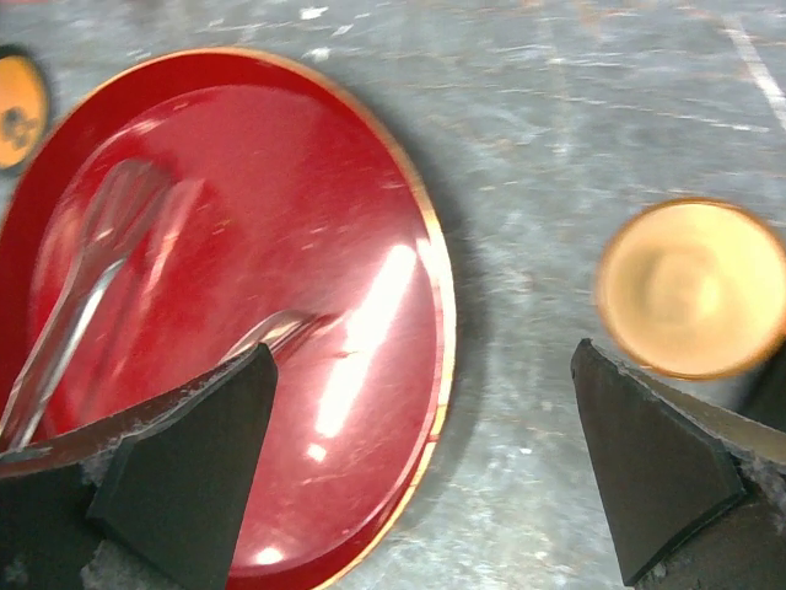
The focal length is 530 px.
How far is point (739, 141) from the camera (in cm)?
23.0
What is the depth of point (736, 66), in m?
0.231
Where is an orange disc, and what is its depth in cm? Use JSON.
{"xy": [9, 92], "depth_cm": 36.0}
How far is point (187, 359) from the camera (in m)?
0.308
